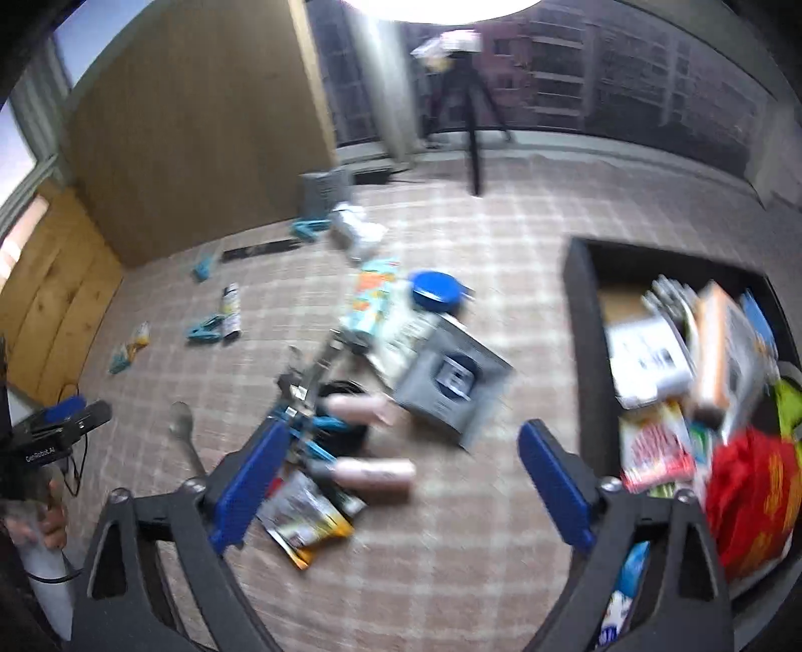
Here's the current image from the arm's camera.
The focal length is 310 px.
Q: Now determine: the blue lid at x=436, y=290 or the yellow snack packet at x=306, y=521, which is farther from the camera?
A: blue lid
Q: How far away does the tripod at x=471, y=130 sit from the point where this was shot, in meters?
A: 0.357
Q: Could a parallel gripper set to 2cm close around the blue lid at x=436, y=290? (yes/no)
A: no
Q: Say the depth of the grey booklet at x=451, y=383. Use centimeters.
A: 21.6
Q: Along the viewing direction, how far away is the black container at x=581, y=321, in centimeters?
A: 21.4
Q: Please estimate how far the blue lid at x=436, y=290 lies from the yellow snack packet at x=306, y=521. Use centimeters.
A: 20.9
